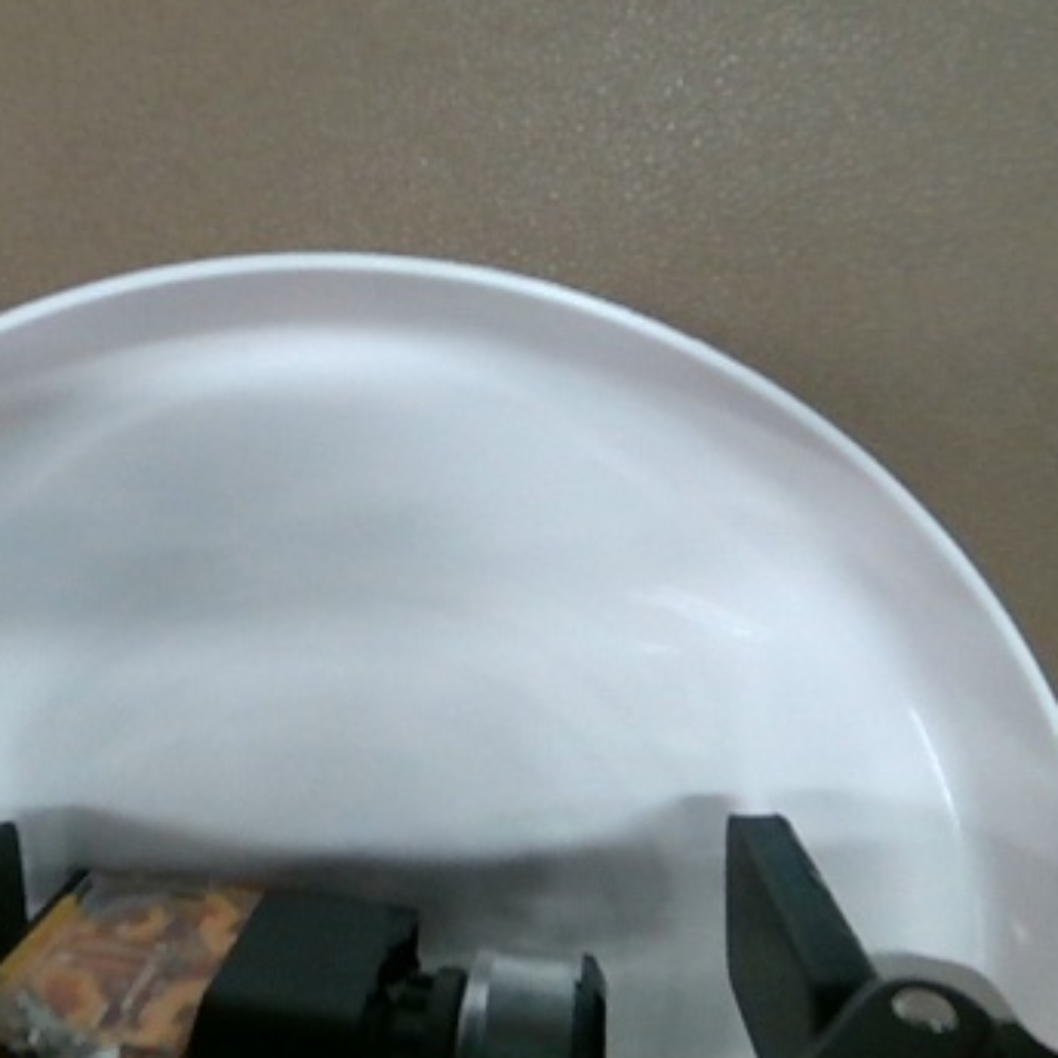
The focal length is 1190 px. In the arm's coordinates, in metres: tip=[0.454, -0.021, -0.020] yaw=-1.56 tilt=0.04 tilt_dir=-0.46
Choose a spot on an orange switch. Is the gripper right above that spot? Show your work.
Orange switch: pixel (269, 1007)
Going straight down, the gripper lands at: (374, 841)
Gap right in the picture ≈ -0.009 m
Gap up in the picture ≈ 0.004 m
Picture right, in the arm's axes = (cos(yaw), sin(yaw)) = (cos(-1.56), sin(-1.56)) = (0.011, -1.000)
Picture up, in the arm's axes = (-sin(yaw), cos(yaw)) = (1.000, 0.011)
Move = gap right × picture right + gap up × picture up = -0.009 × (0.011, -1.000) + 0.004 × (1.000, 0.011) = (0.004, 0.009) m
New position = tip + move = (0.454, -0.021) + (0.004, 0.009) = (0.458, -0.012) m
Distance to move = √(0.004² + 0.009²) = 0.010 m
Lined up (within 0.02 m)? 0.010 < 0.02, so yes
